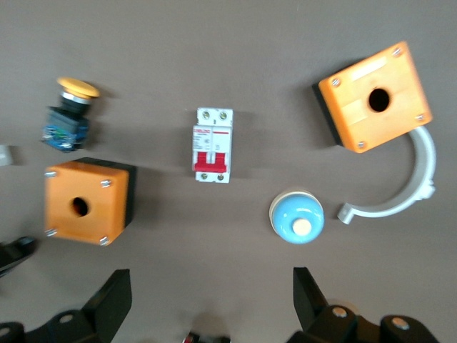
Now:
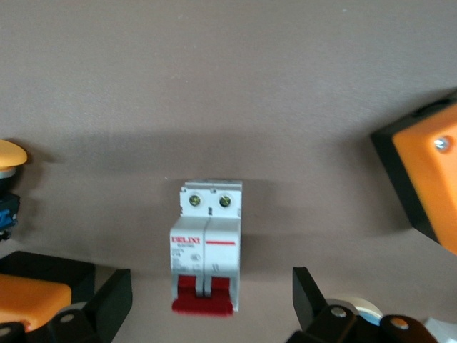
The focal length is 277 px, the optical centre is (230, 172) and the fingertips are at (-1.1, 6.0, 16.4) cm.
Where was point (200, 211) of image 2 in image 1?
[209, 122]
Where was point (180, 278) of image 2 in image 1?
[198, 153]
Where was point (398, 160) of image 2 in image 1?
[321, 96]
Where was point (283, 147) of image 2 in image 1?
[259, 91]
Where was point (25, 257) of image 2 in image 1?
[92, 160]
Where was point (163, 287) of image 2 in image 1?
[180, 181]
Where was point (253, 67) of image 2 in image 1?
[242, 40]
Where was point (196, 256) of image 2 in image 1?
[207, 140]
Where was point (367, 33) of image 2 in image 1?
[311, 22]
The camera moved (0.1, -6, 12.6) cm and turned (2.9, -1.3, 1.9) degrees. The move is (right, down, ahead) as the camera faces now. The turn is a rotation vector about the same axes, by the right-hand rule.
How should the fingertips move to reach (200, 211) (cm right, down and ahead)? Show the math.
Match in image 1: (209, 122)
Lens distortion: small
Corrected for the turn = (209, 122) rotated by (-2.9, 1.3, -1.9) degrees = (214, 137)
Shift in y = 137 - 211 = -74 px
Pixels from centre = 137 - 172 = -35 px
Depth = (focal length * move down - pixels from centre * move ahead) / shift = (277 * (-6) - (-35) * 12.6) / (-74) = (-1662 - (-441)) / (-74) = -1221 / (-74) = 16.5 cm
Right of the camera = (x - centre x) * depth / focal length = (200 - 230) * 16.5 / 277 = -1.8 cm
Down from the camera = (y - centre y) * depth / focal length = (211 - 172) * 16.5 / 277 = 2.3 cm
Offset = (right, down, depth) - fingertips = (-1.8, 2.3, 16.5) - (-1.1, 6.0, 16.4) = (-0.7, -3.7, 0.1) cm
Is that point where the fingertips would close? no
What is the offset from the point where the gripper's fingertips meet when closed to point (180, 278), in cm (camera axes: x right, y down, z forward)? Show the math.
Match in image 1: (198, 153)
Lens distortion: small
Corrected for the turn = (198, 153) rotated by (-2.9, 1.3, -1.9) degrees = (204, 168)
Shift in y = 168 - 278 = -110 px
Pixels from centre = 168 - 172 = -4 px
Depth = (focal length * move down - pixels from centre * move ahead) / shift = (277 * (-6) - (-4) * 12.6) / (-110) = (-1662 - (-50.4)) / (-110) = -1611.6 / (-110) = 14.7 cm
Right of the camera = (x - centre x) * depth / focal length = (180 - 230) * 14.7 / 277 = -2.7 cm
Down from the camera = (y - centre y) * depth / focal length = (278 - 172) * 14.7 / 277 = 5.6 cm
Offset = (right, down, depth) - fingertips = (-2.7, 5.6, 14.7) - (-1.1, 6.0, 16.4) = (-1.6, -0.4, -1.7) cm
Is that point where the fingertips would close? yes
